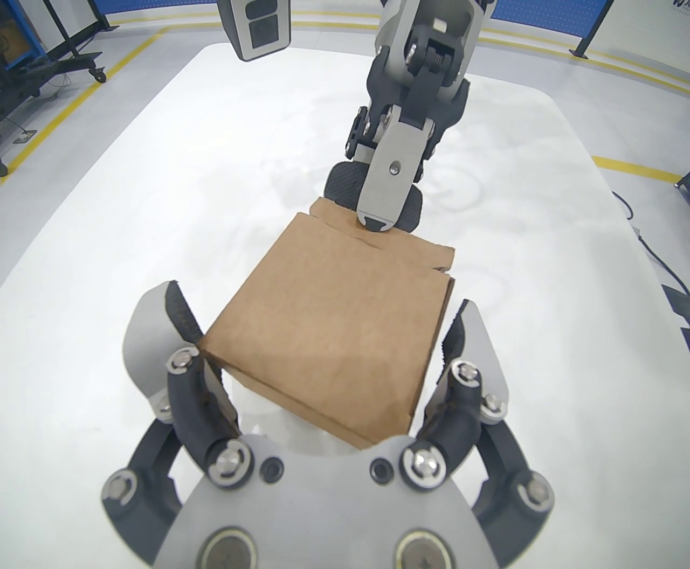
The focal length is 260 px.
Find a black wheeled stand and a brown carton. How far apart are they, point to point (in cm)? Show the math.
Black wheeled stand: pixel (75, 58), depth ≈ 154.6 cm
Brown carton: pixel (335, 303), depth ≈ 10.7 cm
Gap across the image ≈ 239.6 cm
Depth gap = 154.6 - 10.7 = 143.9 cm
Total distance = √(gap across the image² + depth gap²) = √(239.6² + 143.9²) = 279.5 cm
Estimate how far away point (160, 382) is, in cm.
7.7
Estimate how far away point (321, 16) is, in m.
2.138
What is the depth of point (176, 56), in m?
1.802
